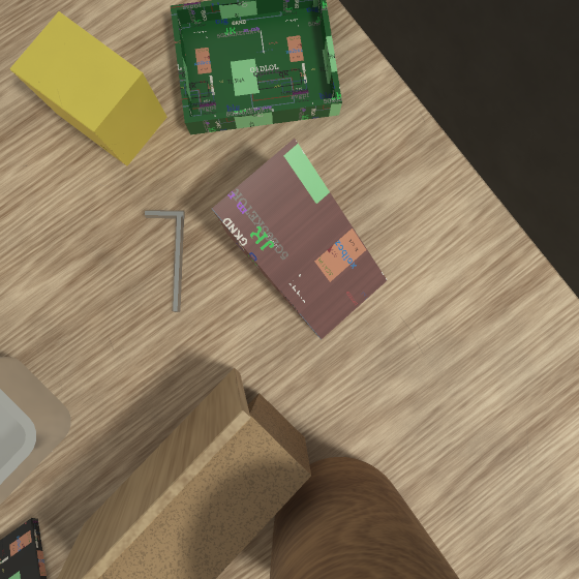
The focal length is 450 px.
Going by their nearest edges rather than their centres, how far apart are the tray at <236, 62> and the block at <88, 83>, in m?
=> 0.014
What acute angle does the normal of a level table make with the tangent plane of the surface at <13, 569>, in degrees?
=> 56
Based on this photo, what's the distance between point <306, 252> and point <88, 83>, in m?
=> 0.158
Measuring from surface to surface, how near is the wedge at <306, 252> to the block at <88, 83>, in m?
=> 0.082
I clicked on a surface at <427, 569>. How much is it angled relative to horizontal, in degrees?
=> 90
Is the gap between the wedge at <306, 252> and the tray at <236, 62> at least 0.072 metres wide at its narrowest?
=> nope
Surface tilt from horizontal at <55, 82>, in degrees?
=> 0
